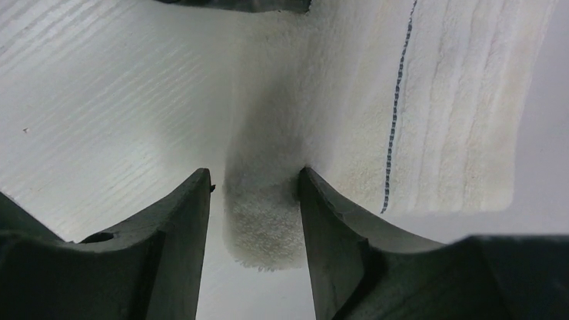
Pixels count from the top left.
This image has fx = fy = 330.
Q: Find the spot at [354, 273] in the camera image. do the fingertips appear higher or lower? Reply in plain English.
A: In the camera image, the fingertips appear higher than the spot at [354, 273].
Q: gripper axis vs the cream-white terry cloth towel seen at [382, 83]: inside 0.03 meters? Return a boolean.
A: false
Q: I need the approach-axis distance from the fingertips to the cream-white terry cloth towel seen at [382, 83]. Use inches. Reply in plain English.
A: The axial distance from the jaws to the cream-white terry cloth towel seen at [382, 83] is 1.9 inches.
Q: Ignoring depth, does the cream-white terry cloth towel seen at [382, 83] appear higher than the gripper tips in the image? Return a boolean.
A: True.
